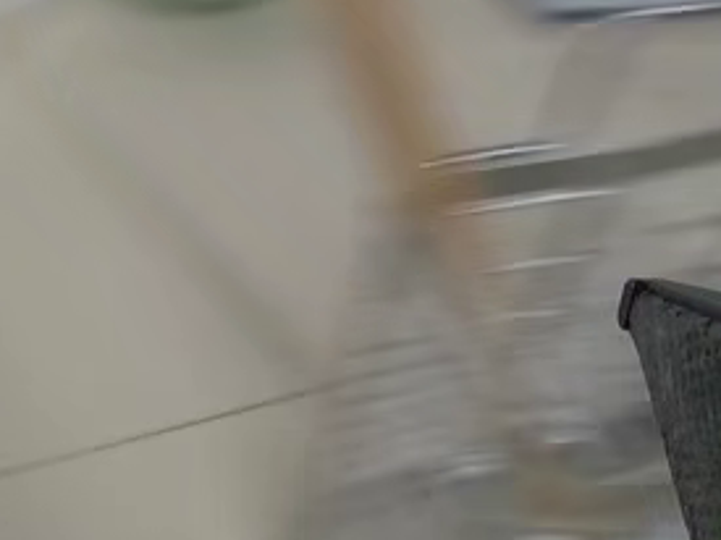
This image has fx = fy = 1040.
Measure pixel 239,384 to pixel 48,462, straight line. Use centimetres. 6.9 cm
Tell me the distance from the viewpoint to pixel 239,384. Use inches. 13.5 in
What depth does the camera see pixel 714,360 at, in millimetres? 94 mm
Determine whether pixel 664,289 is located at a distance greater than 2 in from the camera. Yes
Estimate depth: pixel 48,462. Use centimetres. 30.6 cm
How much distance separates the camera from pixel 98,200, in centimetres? 40.2 cm
